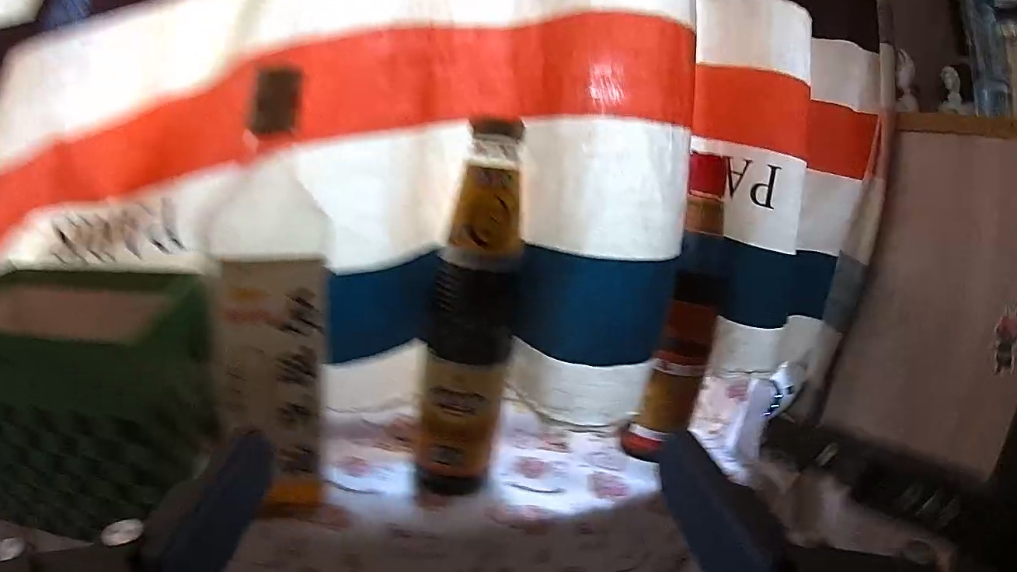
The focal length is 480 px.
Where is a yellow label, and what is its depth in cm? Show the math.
Position in the image: (461, 406)
Edges: (421, 412), (497, 422)
Apparent size = √((497 - 421)² + (422 - 412)²) = 77 px
Actual size ≈ 4.9 cm
Distance = focal length × actual size / apparent size = 480 × 4.9 / 77 = 30.5 cm
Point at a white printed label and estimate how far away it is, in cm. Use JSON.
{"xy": [276, 321], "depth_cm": 22.8}
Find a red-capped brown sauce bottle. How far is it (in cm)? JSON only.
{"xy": [684, 321], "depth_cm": 34.5}
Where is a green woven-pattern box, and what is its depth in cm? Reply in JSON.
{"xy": [66, 384], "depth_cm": 16.5}
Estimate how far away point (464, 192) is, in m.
0.27
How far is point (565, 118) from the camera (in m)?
0.25
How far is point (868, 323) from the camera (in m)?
0.31
